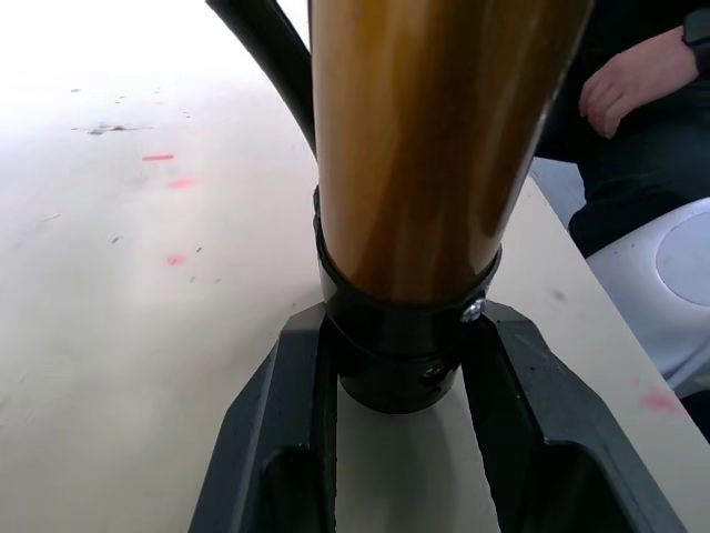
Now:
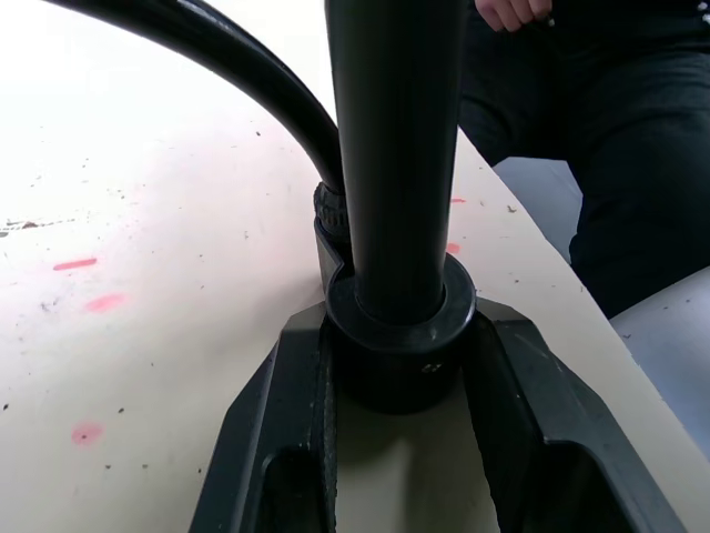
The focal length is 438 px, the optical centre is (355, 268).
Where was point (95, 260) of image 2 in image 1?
[173, 156]
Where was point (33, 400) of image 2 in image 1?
[136, 236]
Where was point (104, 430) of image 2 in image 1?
[188, 257]
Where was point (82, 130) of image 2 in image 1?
[153, 66]
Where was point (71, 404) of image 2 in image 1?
[163, 241]
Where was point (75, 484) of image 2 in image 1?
[171, 285]
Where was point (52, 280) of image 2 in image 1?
[141, 166]
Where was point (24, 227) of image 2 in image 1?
[115, 129]
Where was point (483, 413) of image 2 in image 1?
on the gripper
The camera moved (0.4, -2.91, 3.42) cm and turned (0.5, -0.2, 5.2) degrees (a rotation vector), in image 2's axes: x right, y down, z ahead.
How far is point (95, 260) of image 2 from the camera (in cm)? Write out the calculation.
Match in image 1: (173, 156)
Lens distortion: small
With the camera's turn undone = (173, 156) rotated by (-0.5, 0.2, -5.2) degrees = (166, 177)
Shift in y = 177 - 260 = -83 px
Pixels from centre = 177 - 268 = -91 px
Depth = (focal length * move down - pixels from centre * move ahead) / shift = (438 * (-2.91) - (-91) * 3.42) / (-83) = (-1274.58 - (-311.22)) / (-83) = -963.36 / (-83) = 11.6 cm
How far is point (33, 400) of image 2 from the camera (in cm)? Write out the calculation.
Match in image 1: (136, 236)
Lens distortion: small
With the camera's turn undone = (136, 236) rotated by (-0.5, 0.2, -5.2) degrees = (136, 260)
Shift in y = 260 - 400 = -140 px
Pixels from centre = 260 - 268 = -8 px
Depth = (focal length * move down - pixels from centre * move ahead) / shift = (438 * (-2.91) - (-8) * 3.42) / (-140) = (-1274.58 - (-27.36)) / (-140) = -1247.22 / (-140) = 8.9 cm
